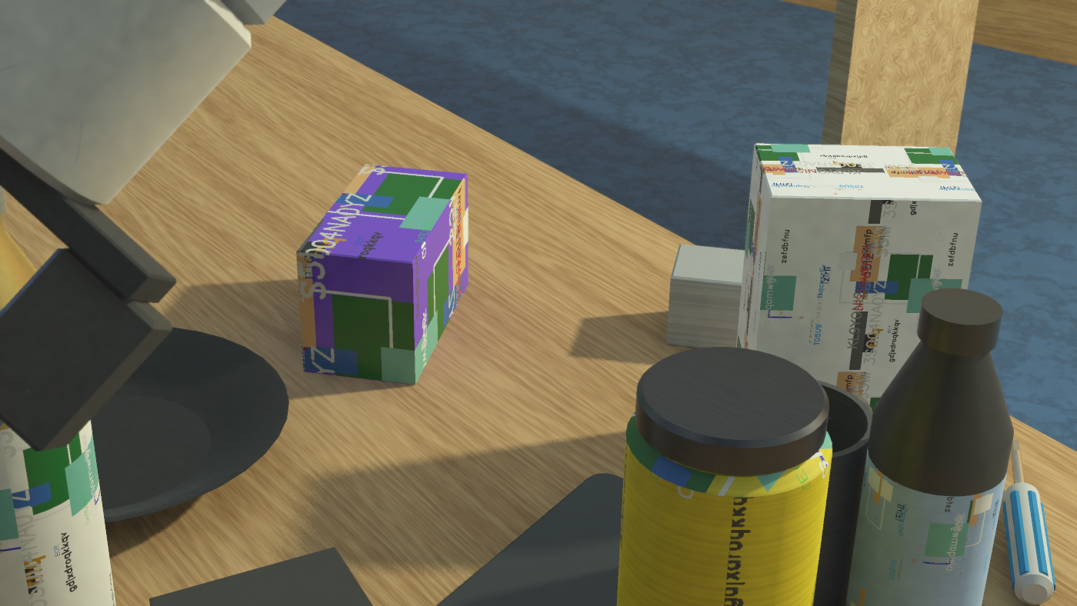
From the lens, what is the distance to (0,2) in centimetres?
25.0

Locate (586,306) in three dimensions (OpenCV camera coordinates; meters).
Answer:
(0.029, 0.002, 0.935)

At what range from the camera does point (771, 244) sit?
2.317 ft

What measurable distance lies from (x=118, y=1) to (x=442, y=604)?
45.5 cm

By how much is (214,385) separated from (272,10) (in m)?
0.568

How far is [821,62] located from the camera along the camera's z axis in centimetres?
343.6

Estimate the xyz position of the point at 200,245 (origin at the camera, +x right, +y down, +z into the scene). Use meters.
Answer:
(-0.220, -0.037, 1.000)

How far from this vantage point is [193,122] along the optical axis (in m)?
1.195

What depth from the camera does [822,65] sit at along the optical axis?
134.54 inches

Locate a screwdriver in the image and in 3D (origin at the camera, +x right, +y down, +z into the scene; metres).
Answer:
(1027, 537), at (0.224, 0.108, 0.704)

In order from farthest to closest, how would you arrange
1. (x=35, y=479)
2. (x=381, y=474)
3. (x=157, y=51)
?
(x=381, y=474)
(x=35, y=479)
(x=157, y=51)

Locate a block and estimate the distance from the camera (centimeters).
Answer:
[705, 297], 87.3 centimeters

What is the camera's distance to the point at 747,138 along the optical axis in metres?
3.016

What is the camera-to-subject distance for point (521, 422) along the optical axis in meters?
0.816

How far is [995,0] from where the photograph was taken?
138.34 inches

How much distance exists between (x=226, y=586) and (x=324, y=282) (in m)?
0.218

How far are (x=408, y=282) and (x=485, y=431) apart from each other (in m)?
0.090

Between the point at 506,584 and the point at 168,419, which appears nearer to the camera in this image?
the point at 506,584

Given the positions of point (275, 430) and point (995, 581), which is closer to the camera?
point (995, 581)
